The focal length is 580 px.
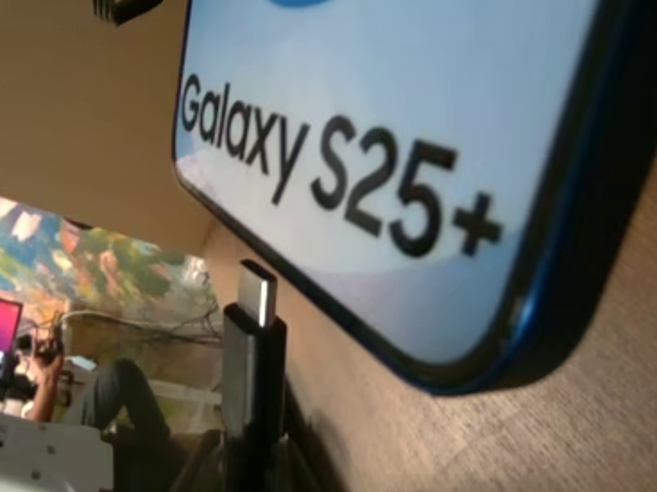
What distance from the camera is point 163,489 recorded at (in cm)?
32.5

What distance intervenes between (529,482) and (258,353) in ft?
0.79

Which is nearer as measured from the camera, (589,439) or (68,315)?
(589,439)

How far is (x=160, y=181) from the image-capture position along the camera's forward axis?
2.701ft

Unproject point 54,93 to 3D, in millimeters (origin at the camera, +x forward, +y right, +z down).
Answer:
(721, -358, -199)

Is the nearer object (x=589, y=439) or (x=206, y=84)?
(x=206, y=84)

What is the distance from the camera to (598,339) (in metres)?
0.28

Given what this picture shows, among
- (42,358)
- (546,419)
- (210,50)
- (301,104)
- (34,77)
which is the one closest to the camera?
(301,104)

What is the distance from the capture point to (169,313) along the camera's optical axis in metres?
2.90

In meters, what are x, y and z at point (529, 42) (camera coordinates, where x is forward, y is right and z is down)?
(0.038, 0.012, -0.013)

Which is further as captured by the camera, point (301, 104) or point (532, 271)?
point (301, 104)

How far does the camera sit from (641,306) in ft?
0.86

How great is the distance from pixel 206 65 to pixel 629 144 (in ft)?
0.20

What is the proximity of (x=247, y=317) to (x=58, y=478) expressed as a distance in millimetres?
262

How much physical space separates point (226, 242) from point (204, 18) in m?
0.71

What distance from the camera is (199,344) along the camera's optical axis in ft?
9.36

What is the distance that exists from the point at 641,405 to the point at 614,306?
44 mm

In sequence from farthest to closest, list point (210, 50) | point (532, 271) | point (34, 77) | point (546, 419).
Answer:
1. point (34, 77)
2. point (546, 419)
3. point (210, 50)
4. point (532, 271)

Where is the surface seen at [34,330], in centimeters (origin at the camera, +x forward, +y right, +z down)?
(254.3, -136.0, 39.0)

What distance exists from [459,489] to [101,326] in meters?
2.65

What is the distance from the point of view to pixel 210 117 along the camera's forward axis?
82 mm

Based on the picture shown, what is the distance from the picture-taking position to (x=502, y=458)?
11.88 inches

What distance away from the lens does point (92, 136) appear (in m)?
0.76
